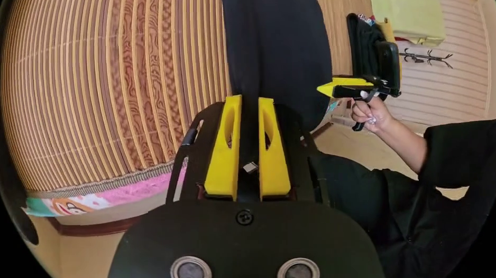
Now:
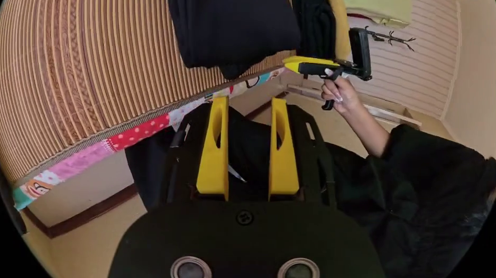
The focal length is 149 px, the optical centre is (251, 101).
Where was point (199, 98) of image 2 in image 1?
hidden
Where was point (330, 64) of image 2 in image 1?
moved
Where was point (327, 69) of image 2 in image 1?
moved
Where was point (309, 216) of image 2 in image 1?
on the gripper
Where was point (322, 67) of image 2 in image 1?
moved
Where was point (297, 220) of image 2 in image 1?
on the gripper
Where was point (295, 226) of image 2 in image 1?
on the gripper
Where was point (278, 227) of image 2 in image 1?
on the gripper
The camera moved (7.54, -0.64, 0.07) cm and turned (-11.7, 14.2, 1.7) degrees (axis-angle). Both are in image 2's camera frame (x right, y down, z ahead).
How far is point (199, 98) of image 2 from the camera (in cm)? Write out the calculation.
Match in image 1: hidden, so can't triangulate
Depth by eye ≈ 24.7 cm
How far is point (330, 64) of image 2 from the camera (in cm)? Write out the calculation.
Match in image 1: it moved, so can't triangulate
Depth by eye ≈ 25.9 cm
